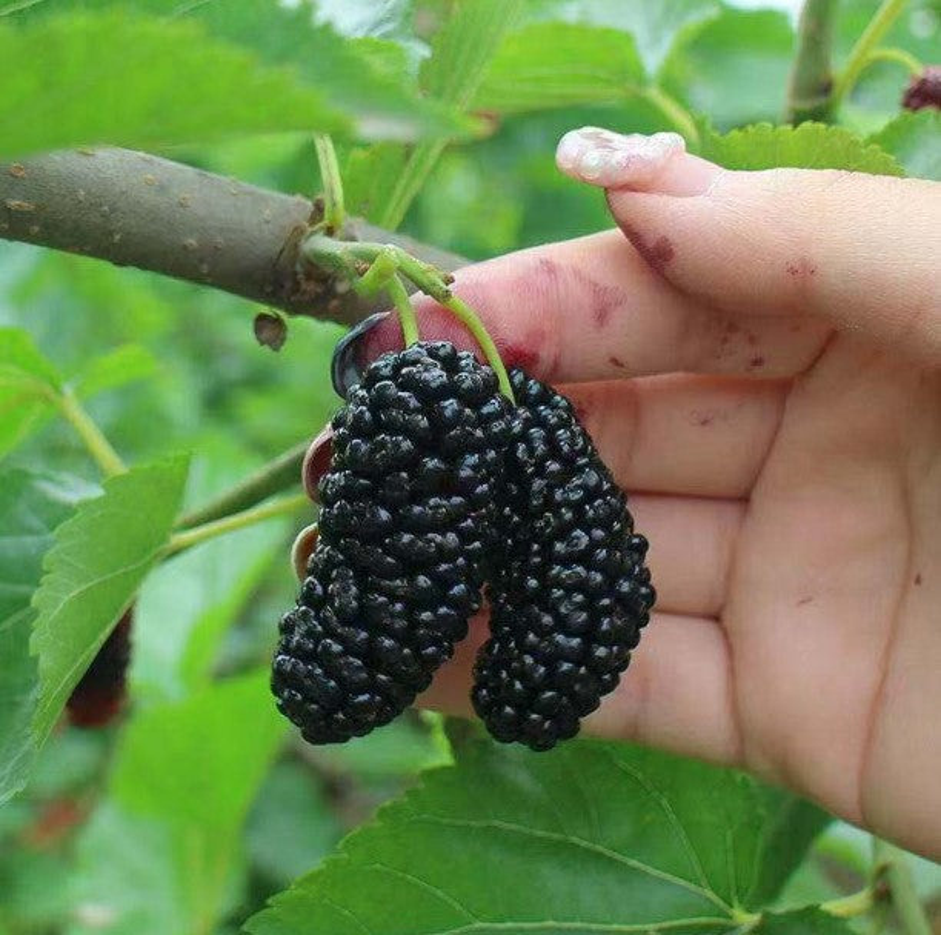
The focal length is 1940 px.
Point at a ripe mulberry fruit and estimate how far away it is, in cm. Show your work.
Pixel: (395, 542)
Endpoints: (331, 742), (454, 348)
Span in the image = √((454 - 331)² + (742 - 348)²) = 413 px
Real span ≈ 4.4 cm
Distance = focal length × real span / span in the image = 1940 × 4.4 / 413 = 20.7 cm
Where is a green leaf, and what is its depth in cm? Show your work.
Pixel: (557, 848)
Endpoints: (248, 926), (824, 820)
Span in the image = √((824 - 248)² + (926 - 820)²) = 586 px
Real span ≈ 7.5 cm
Distance = focal length × real span / span in the image = 1940 × 7.5 / 586 = 24.8 cm
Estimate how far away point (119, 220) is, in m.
0.220
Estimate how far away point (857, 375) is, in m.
0.252
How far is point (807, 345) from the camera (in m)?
0.249
